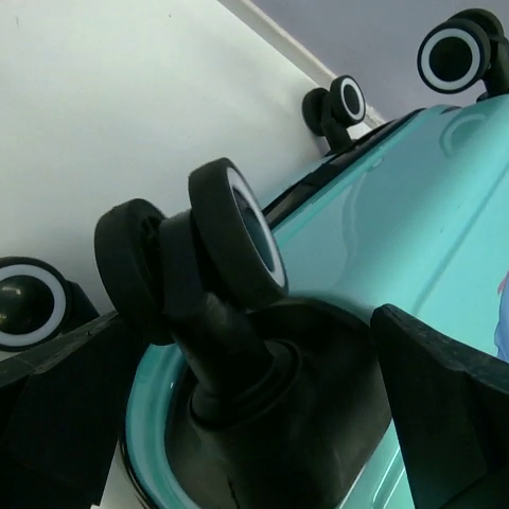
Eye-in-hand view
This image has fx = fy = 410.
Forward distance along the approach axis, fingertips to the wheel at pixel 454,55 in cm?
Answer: 20.3cm.
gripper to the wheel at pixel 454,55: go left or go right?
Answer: Right.
